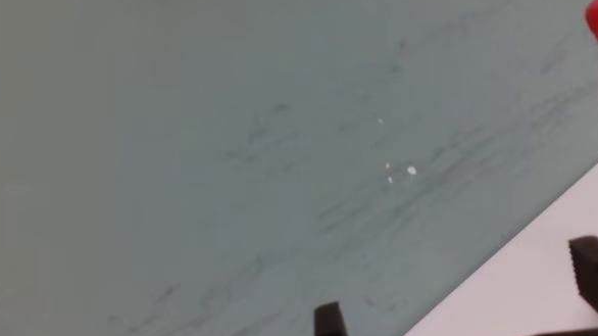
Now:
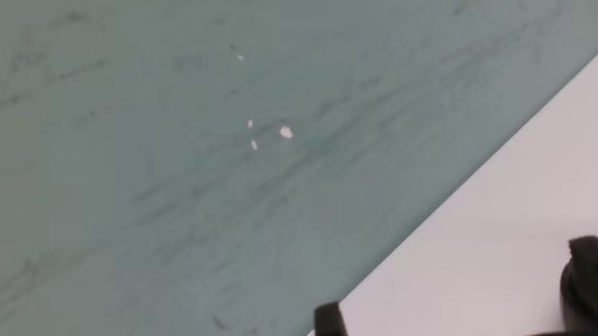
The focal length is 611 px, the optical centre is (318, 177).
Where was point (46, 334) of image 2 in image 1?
[267, 299]
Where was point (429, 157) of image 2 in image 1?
[520, 185]
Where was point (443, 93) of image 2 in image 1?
[532, 136]
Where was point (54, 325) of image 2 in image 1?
[272, 294]
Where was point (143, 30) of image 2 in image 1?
[321, 109]
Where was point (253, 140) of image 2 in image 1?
[389, 176]
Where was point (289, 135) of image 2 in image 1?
[414, 172]
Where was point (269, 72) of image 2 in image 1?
[400, 129]
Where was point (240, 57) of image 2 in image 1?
[380, 121]
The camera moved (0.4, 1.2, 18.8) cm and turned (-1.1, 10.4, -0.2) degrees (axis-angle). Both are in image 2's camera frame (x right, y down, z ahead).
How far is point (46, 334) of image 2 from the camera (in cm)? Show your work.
Match in image 1: (267, 299)
Lens distortion: small
With the camera's turn undone = (267, 299) rotated by (1.1, -10.4, 0.2) degrees = (152, 290)
Shift in x = 152 - 46 = 106 px
Pixels from centre = 152 - 318 = -166 px
Depth = (focal length × move right - pixels from centre × move ahead) / shift = (611 × 0.4 - (-166) × 18.8) / 106 = (244.4 - (-3120.8)) / 106 = 3365.2 / 106 = 31.7 cm
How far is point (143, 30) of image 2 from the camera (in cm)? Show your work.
Match in image 1: (321, 109)
Lens distortion: small
With the camera's turn undone = (321, 109) rotated by (1.1, -10.4, 0.2) degrees = (209, 96)
Shift in x = 209 - 143 = 66 px
Pixels from centre = 209 - 318 = -109 px
Depth = (focal length × move right - pixels from centre × move ahead) / shift = (611 × 0.4 - (-109) × 18.8) / 66 = (244.4 - (-2049.2)) / 66 = 2293.6 / 66 = 34.8 cm
